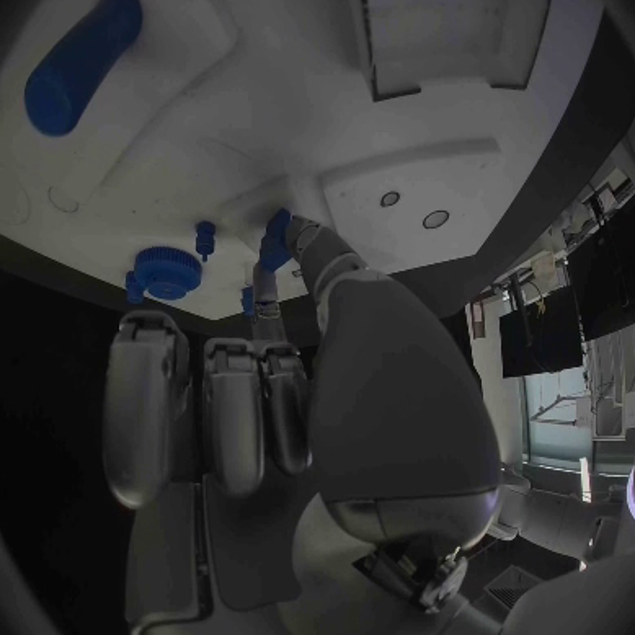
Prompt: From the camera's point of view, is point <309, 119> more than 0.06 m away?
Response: Yes

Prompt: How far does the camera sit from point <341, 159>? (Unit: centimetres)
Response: 10.9 cm

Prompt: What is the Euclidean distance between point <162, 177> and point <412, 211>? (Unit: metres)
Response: 0.163 m

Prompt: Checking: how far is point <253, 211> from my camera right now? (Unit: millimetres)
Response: 136 mm

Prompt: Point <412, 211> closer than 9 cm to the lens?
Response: No

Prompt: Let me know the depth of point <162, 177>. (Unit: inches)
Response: 3.7 in

